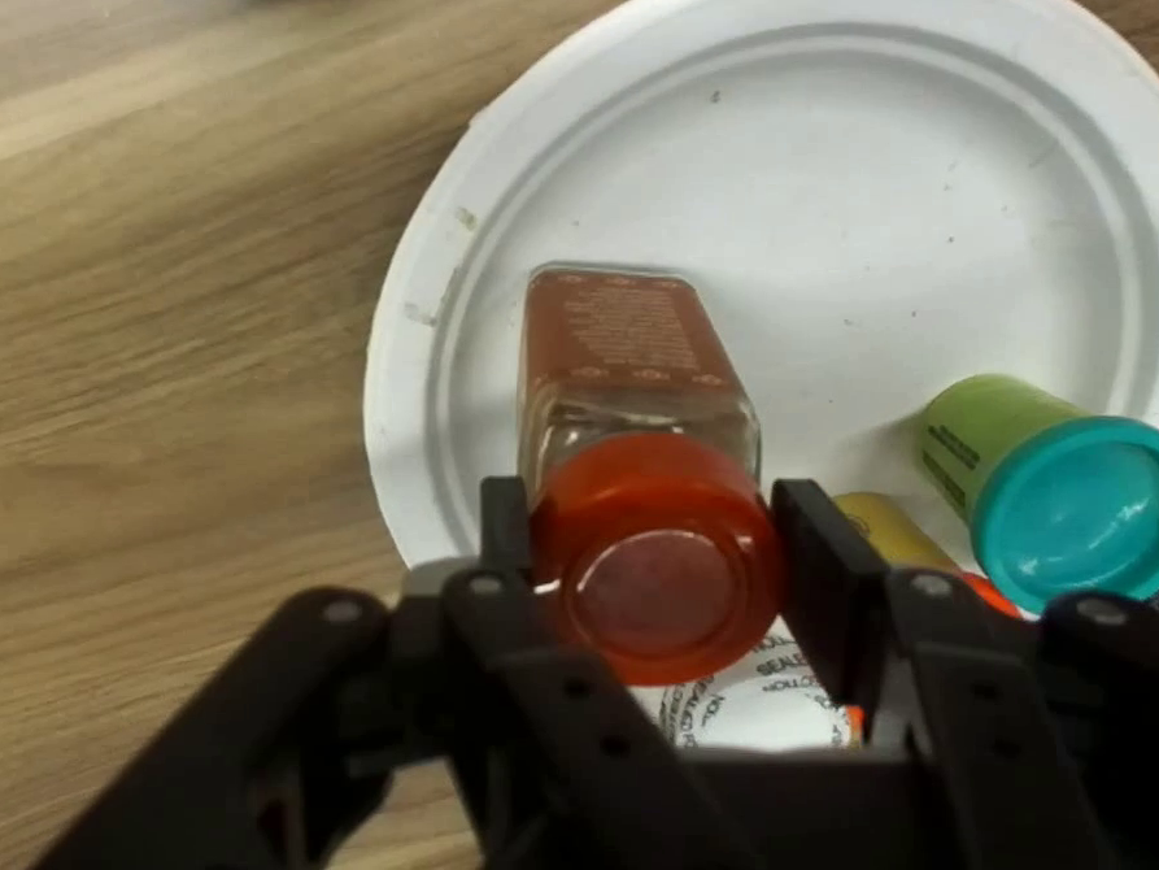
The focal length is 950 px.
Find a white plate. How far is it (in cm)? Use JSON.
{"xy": [846, 131], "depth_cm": 23.1}
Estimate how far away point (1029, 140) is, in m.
0.226
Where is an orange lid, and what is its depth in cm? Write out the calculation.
Position in the image: (657, 543)
Edge pixels: (599, 442), (714, 671)
Apparent span = √((714 − 599)² + (671 − 442)²) = 256 px
Real span ≈ 4.4 cm
Depth = focal length × real span ÷ apparent span = 950 × 4.4 ÷ 256 = 16.3 cm
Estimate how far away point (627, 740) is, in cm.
8.9
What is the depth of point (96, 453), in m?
0.265
